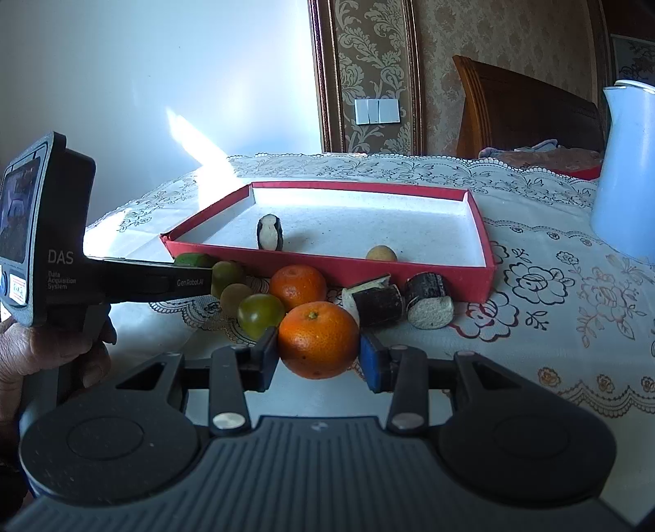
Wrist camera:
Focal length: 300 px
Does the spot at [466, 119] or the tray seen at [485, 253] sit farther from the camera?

The spot at [466, 119]

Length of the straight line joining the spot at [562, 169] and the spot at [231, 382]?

About 141.3 centimeters

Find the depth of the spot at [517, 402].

About 5.4 centimeters

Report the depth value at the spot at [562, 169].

About 93.2 centimeters

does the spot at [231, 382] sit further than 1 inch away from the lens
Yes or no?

Yes

